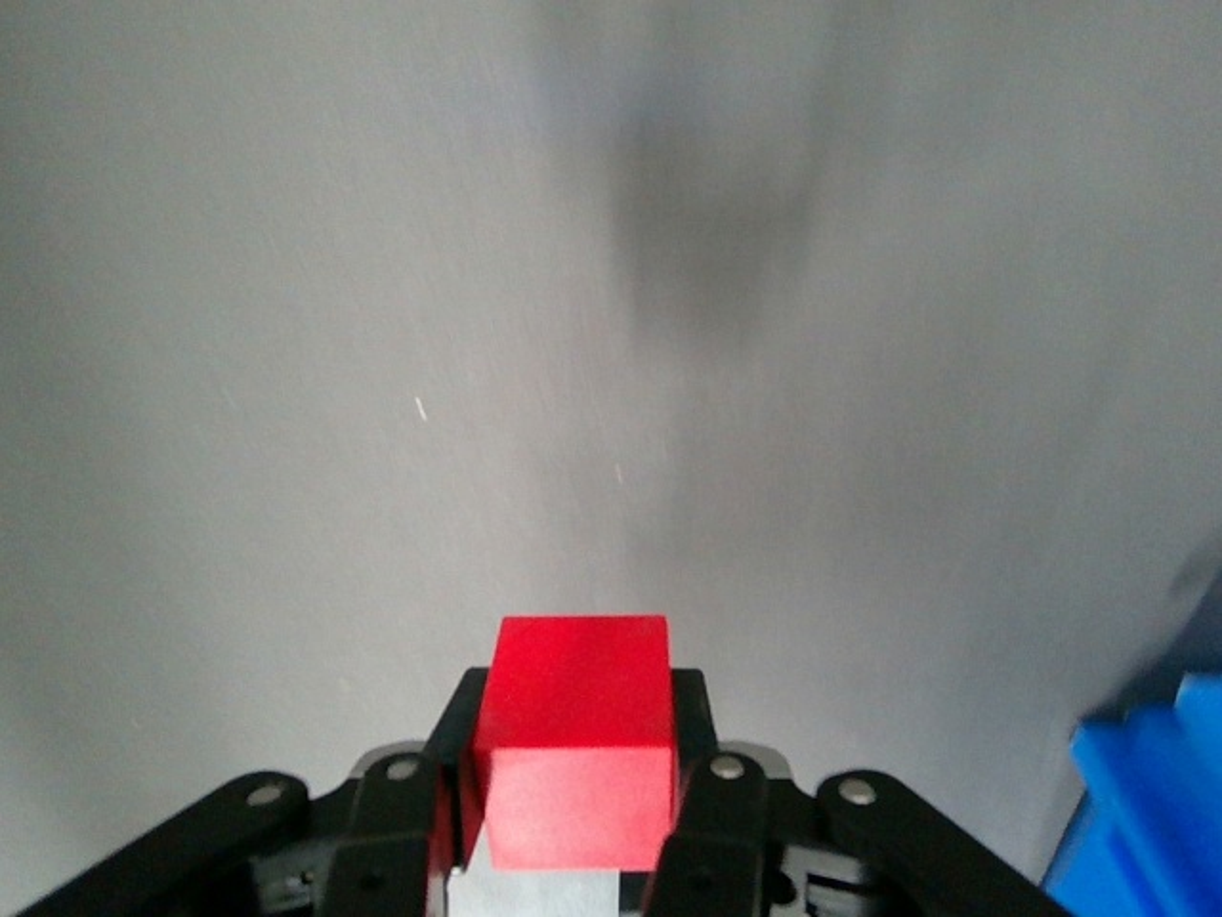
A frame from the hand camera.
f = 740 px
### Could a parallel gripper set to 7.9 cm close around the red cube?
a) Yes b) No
a)

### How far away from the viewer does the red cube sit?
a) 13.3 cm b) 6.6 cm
a)

